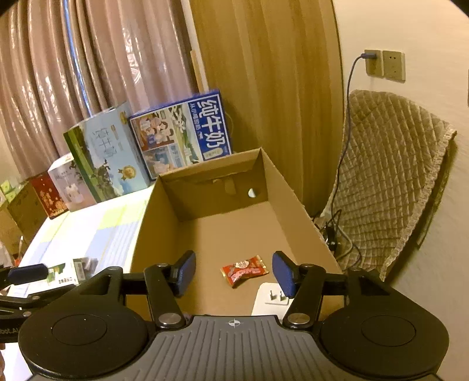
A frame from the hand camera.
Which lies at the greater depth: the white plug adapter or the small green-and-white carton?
the small green-and-white carton
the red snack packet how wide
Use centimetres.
3.1cm
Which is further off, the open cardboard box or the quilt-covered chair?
the quilt-covered chair
